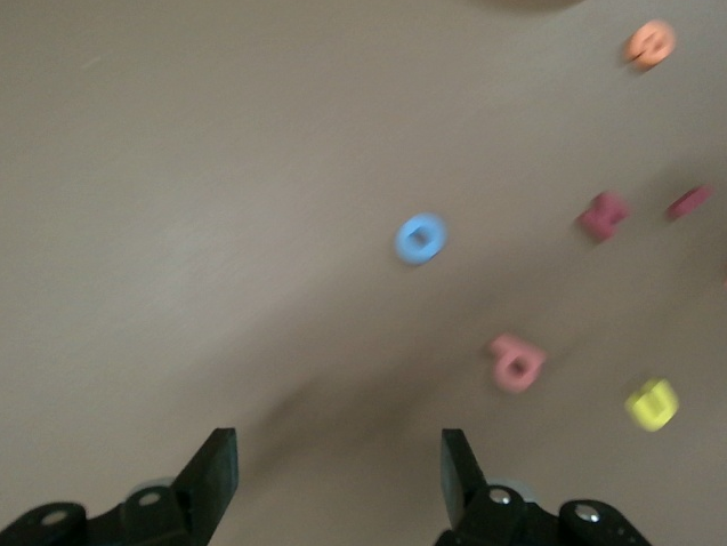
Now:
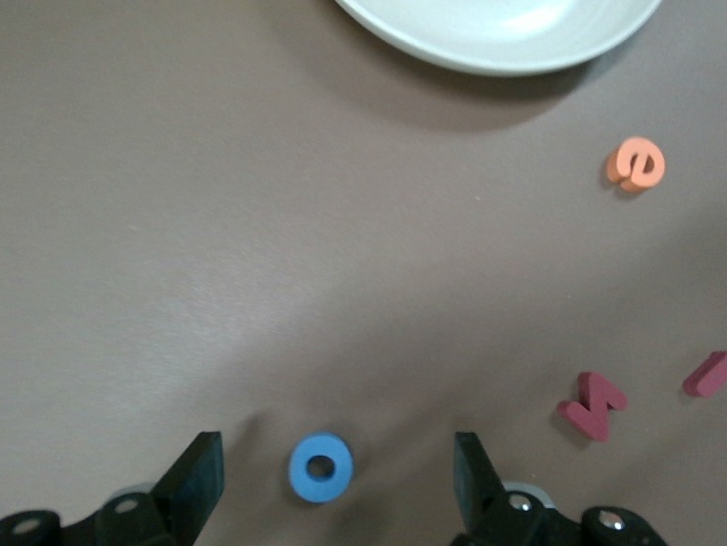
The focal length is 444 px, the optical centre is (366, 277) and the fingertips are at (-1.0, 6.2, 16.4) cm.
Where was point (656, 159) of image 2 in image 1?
[667, 40]
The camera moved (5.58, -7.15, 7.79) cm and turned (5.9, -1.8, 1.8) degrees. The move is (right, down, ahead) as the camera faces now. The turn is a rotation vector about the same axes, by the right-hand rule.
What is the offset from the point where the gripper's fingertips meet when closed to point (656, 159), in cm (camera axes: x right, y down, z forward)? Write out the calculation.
Match in image 1: (667, 40)
Lens distortion: small
With the camera's turn undone = (667, 40) rotated by (-5.9, 1.8, -1.8) degrees = (666, 83)
Parallax in y = 83 − 159 = -76 px
Pixels from centre = 83 − 277 = -194 px
Depth = (focal length × move down − pixels from centre × move ahead) / parallax = (444 × (-7.15) − (-194) × 7.79) / (-76) = (-3174.6 − (-1511.26)) / (-76) = -1663.34 / (-76) = 21.9 cm
Right of the camera ≈ 14.5 cm
Down from the camera ≈ -5.9 cm
From the fingertips = (right, down, depth) − fingertips = (14.5, -5.9, 21.9) − (-1.0, 6.2, 16.4) = (15.5, -12.1, 5.5) cm
Is that point where the fingertips would close? no
